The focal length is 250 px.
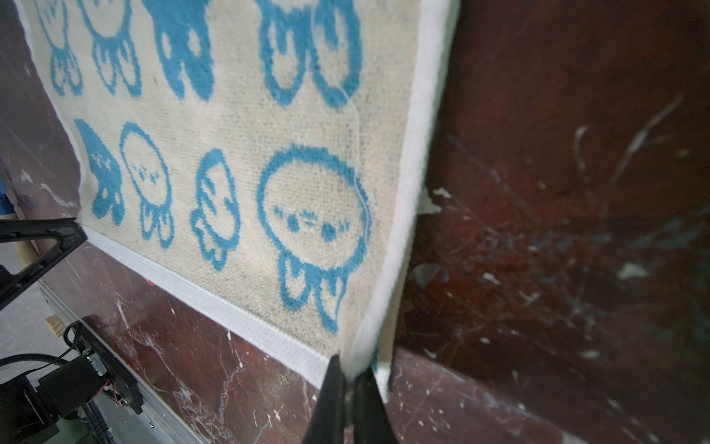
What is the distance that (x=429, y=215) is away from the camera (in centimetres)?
7.9

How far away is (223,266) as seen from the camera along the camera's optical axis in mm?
132

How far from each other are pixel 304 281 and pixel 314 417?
0.157 ft

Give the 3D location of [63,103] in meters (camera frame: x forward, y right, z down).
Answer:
(0.176, -0.198, -0.079)

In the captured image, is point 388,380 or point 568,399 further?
point 388,380

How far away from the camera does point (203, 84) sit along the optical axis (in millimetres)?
101

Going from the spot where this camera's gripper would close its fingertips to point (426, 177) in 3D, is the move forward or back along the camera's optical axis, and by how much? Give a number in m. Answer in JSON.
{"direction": "back", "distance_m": 0.018}

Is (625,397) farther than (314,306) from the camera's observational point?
No

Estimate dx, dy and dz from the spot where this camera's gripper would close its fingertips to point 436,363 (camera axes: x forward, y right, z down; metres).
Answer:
(0.000, 0.035, -0.001)

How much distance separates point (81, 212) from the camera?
8.11 inches

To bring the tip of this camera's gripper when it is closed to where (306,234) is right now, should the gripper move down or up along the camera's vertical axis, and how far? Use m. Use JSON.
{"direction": "up", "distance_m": 0.046}

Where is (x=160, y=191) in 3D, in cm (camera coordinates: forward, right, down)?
(14.2, -10.5, -1.7)

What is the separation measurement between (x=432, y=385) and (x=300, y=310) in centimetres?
6.1

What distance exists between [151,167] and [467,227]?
0.161 m

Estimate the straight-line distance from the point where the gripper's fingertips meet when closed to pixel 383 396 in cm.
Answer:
3.6

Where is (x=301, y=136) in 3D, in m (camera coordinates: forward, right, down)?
(0.086, -0.015, -0.028)

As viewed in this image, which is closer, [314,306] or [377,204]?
[377,204]

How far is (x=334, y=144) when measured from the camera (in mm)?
81

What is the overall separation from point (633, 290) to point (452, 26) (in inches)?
2.92

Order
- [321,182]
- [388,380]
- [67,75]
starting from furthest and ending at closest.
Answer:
[67,75] > [388,380] > [321,182]

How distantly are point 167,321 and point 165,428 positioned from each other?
0.810 ft

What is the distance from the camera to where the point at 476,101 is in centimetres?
6.4

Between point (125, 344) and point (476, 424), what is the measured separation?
1.381ft

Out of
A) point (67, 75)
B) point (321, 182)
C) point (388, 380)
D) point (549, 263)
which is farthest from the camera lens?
point (67, 75)

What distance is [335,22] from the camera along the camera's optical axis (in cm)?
7.0

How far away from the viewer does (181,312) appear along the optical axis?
0.200 metres

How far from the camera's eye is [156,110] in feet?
0.398
